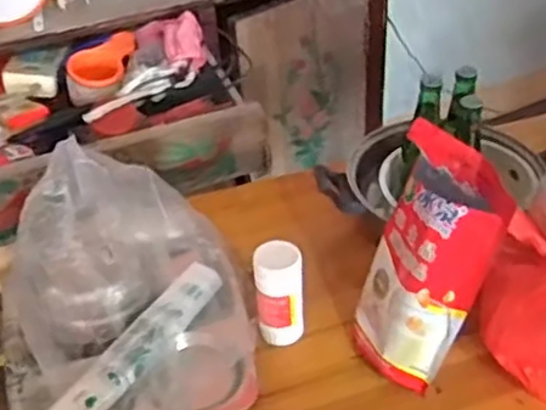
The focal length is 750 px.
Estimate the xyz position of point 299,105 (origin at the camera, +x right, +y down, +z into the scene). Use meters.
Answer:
(0.055, -0.187, 1.458)

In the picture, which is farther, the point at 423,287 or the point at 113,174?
the point at 113,174

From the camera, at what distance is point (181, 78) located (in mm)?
1168

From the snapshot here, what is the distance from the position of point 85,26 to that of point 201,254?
50.5cm

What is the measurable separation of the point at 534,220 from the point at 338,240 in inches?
12.39

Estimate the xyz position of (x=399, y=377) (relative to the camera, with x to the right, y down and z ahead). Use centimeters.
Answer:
(13.9, 18.9, 79.5)

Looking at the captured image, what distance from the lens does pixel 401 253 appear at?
0.768 meters

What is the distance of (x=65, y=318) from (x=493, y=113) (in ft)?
6.313

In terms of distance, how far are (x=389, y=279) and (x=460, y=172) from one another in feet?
0.445

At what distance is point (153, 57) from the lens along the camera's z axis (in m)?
1.180

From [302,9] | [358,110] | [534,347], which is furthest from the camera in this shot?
[358,110]

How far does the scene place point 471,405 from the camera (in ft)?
2.545

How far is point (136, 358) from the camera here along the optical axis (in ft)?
2.604

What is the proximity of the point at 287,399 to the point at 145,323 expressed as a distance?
18.0 cm

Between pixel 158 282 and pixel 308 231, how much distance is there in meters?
0.261

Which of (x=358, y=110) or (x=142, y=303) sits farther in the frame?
(x=358, y=110)

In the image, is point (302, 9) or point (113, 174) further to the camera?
point (302, 9)

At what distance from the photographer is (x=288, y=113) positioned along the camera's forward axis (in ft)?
4.750

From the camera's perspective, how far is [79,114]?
1.125 meters

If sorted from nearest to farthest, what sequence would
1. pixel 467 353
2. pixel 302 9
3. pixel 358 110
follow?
pixel 467 353 → pixel 302 9 → pixel 358 110

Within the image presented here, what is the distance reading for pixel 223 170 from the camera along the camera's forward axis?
122.2 cm

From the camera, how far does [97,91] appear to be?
1157mm

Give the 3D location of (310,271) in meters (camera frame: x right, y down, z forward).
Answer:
(0.050, 0.087, 0.953)
